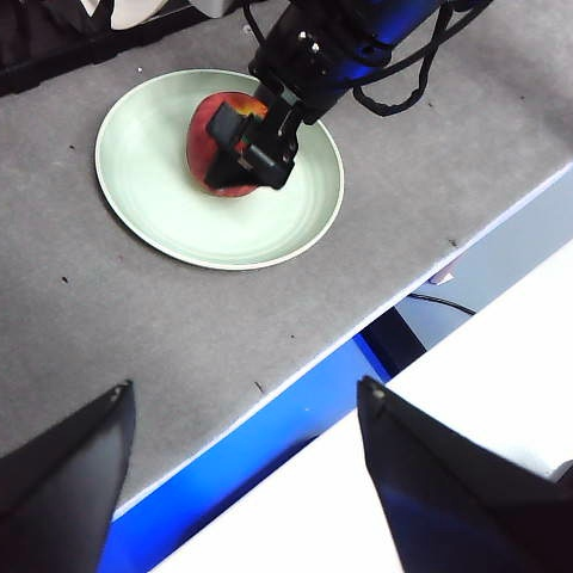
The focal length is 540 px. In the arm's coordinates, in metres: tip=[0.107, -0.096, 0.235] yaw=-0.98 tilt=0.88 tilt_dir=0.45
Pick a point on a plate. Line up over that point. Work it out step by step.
Plate: at (156, 203)
Spot straight below the gripper: (186, 515)
Error right in the picture ~ -0.035 m
Error up in the picture ~ 0.227 m
Picture right, in the arm's axes = (cos(yaw), sin(yaw)) = (cos(-0.98), sin(-0.98)) = (0.557, -0.830)
Picture up, in the arm's axes = (-sin(yaw), cos(yaw)) = (0.830, 0.557)
Move = error right * picture right + error up * picture up = -0.035 * (0.557, -0.830) + 0.227 * (0.830, 0.557) = (0.169, 0.155) m
New position = tip + move = (0.107, -0.096) + (0.169, 0.155) = (0.276, 0.059) m
Length of the move = sqrt(0.169**2 + 0.155**2) = 0.229 m
Lined up before moving (within 0.02 m)? 0.229 >= 0.02, so no
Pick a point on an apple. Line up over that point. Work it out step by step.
Apple: at (201, 142)
Spot straight below the gripper: (186, 515)
Error right in the picture ~ -0.005 m, after correcting for the viewing angle (in raw pixels, the point is right of the landing spot)
Error up in the picture ~ 0.250 m
Picture right, in the arm's axes = (cos(yaw), sin(yaw)) = (cos(-0.98), sin(-0.98)) = (0.557, -0.830)
Picture up, in the arm's axes = (-sin(yaw), cos(yaw)) = (0.830, 0.557)
Move = error right * picture right + error up * picture up = -0.005 * (0.557, -0.830) + 0.250 * (0.830, 0.557) = (0.205, 0.143) m
New position = tip + move = (0.107, -0.096) + (0.205, 0.143) = (0.312, 0.047) m
Length of the move = sqrt(0.205**2 + 0.143**2) = 0.250 m
Lined up before moving (within 0.02 m)? 0.250 >= 0.02, so no
